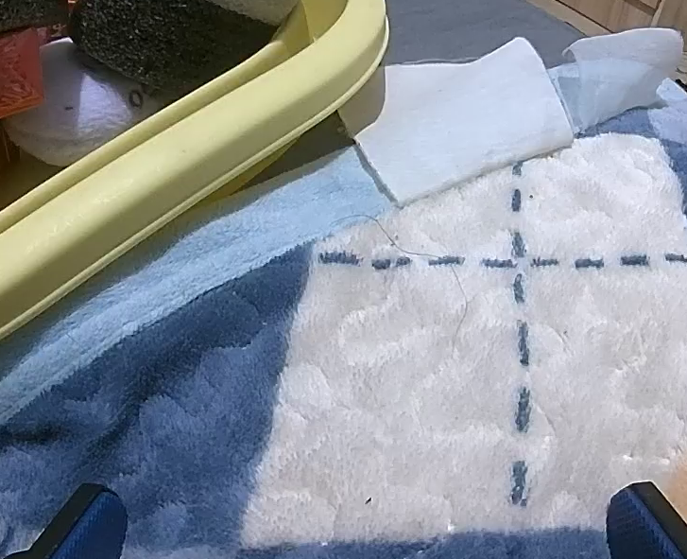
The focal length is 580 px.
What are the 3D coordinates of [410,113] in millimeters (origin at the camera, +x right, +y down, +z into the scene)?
(19, -49, 169)

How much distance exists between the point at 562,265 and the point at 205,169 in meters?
0.095

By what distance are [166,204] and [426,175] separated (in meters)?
0.067

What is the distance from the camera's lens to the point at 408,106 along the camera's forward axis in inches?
6.73

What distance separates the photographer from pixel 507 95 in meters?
0.183

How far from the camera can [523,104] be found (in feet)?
0.591

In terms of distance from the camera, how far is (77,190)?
5.44 inches

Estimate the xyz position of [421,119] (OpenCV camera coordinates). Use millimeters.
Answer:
(23, -47, 167)

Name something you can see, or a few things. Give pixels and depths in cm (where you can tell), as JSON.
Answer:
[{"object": "blue-and-white blanket", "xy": [503, 340]}, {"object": "white cloth", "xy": [465, 122], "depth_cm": 16.9}]

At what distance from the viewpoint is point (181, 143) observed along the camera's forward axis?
5.99 inches

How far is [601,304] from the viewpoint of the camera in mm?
126

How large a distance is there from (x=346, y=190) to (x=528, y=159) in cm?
5.5

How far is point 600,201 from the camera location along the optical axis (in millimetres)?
151

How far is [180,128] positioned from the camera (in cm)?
15.6
